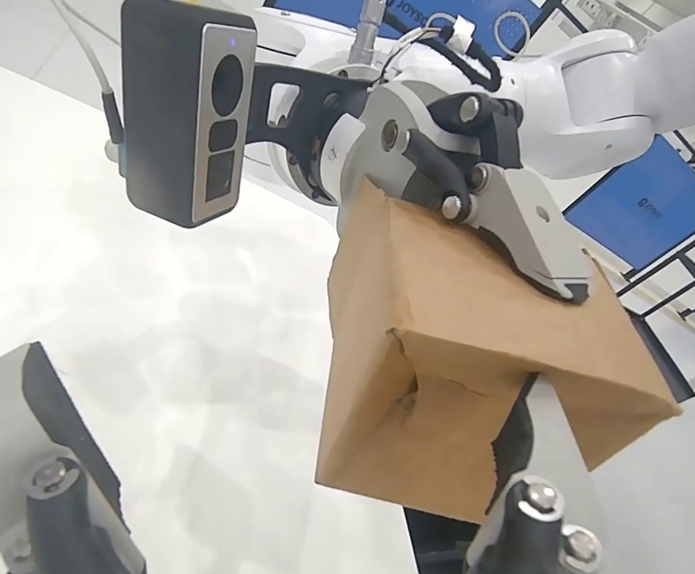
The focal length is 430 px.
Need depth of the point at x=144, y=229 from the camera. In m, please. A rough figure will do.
around 0.40m
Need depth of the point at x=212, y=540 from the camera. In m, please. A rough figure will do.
around 0.25m
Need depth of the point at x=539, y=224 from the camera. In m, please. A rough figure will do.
around 0.14m
